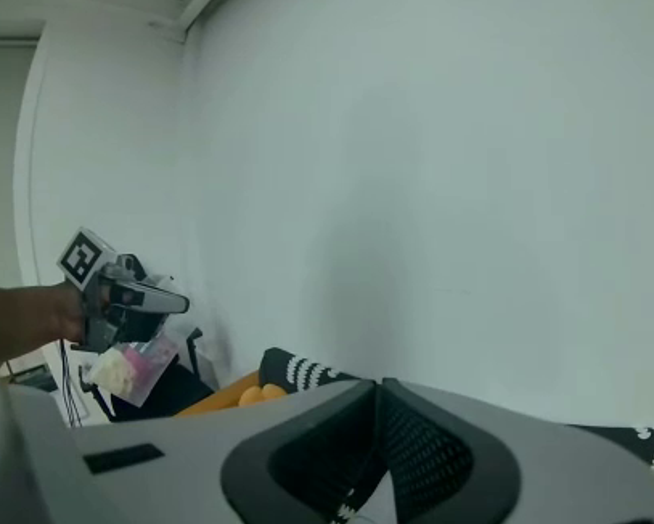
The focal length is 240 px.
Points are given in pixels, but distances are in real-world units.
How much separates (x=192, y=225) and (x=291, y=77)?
45.00 inches

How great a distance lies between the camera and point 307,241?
2.924 feet

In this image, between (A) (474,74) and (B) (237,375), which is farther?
(B) (237,375)

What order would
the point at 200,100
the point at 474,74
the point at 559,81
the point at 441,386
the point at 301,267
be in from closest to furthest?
the point at 559,81 < the point at 474,74 < the point at 441,386 < the point at 301,267 < the point at 200,100

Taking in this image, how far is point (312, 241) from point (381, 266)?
0.284 m

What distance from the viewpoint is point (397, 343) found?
713 mm

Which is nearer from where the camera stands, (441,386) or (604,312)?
(604,312)

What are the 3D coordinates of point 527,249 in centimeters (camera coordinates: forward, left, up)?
(43.4, -45.4, 3.0)

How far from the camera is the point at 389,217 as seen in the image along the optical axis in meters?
0.663

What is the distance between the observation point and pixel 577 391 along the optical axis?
369mm

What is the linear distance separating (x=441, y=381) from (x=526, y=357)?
266 millimetres

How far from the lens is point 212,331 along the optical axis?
163.8 cm

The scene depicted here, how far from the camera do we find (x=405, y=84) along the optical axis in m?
0.560

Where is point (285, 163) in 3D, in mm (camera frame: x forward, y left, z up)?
(910, 168, 374)

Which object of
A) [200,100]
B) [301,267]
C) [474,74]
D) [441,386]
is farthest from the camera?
[200,100]

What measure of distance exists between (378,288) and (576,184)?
1.953ft

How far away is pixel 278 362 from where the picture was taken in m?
1.063

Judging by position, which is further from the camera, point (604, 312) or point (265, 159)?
point (265, 159)

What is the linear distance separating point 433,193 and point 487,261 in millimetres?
222

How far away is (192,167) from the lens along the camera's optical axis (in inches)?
59.05

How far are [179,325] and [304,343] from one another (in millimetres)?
688

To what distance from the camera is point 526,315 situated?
454 millimetres

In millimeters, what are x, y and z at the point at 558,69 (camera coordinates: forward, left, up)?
(302, -490, 454)
